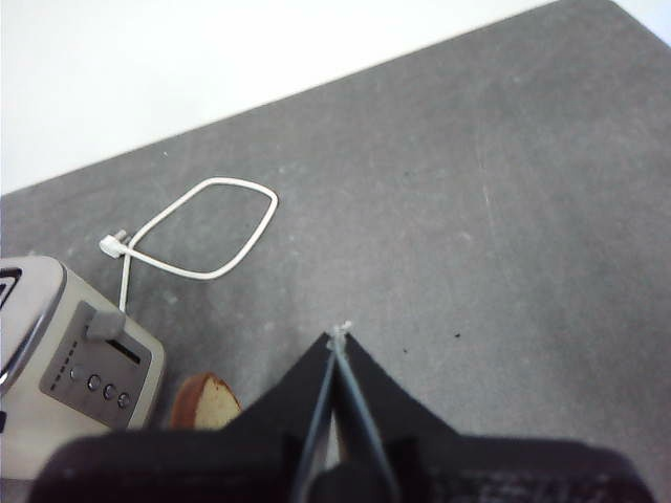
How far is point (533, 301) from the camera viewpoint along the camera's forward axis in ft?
1.489

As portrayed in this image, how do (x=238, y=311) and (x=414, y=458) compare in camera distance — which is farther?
(x=238, y=311)

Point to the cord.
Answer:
(211, 276)

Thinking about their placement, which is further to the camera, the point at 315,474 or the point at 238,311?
the point at 238,311

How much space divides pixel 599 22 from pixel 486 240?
1.382 ft

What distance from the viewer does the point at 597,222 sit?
1.593 ft

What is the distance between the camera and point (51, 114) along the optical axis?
77.4 centimetres

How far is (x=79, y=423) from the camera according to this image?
39.4 centimetres

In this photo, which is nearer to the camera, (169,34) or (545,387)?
(545,387)

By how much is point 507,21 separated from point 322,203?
0.439m

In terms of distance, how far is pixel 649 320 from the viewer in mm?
412

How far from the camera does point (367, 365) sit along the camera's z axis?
0.351 ft

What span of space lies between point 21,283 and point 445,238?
408mm

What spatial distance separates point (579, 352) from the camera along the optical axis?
0.413 meters

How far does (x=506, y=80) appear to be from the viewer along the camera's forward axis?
26.17 inches

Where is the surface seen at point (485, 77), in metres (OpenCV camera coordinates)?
(0.204, -0.250, 0.684)

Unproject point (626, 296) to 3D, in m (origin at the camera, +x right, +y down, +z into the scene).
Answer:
(0.256, 0.042, 0.431)

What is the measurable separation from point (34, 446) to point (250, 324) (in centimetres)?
22.4

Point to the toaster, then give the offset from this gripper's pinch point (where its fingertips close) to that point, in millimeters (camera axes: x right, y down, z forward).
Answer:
(51,346), offset (-231, 51, 243)
